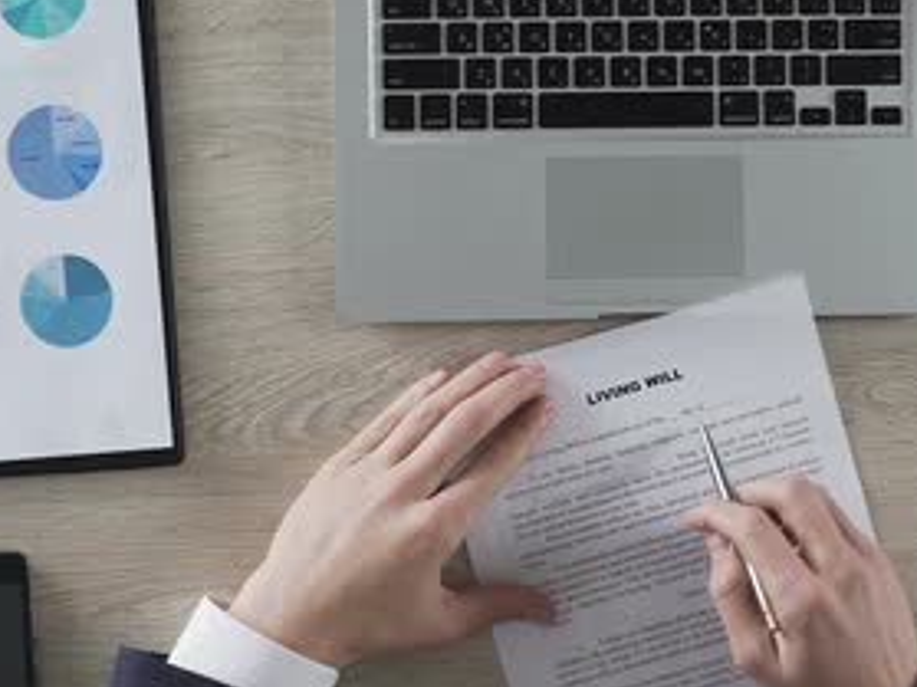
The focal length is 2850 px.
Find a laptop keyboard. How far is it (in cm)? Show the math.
Location: (639, 27)
Endpoints: (382, 27), (902, 27)
Span in pixels = 902 - 382 = 520 px
Physical span ≈ 26.6 cm
Depth = focal length · physical span / span in pixels = 2850 · 26.6 / 520 = 145.8 cm
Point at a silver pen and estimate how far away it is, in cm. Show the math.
Location: (731, 497)
Endpoints: (701, 425), (777, 636)
Span in pixels = √((777 - 701)² + (636 - 425)²) = 224 px
Physical span ≈ 11.5 cm
Depth = focal length · physical span / span in pixels = 2850 · 11.5 / 224 = 146.3 cm
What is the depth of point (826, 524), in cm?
144.4
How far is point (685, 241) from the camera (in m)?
1.472
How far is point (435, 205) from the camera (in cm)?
146.9
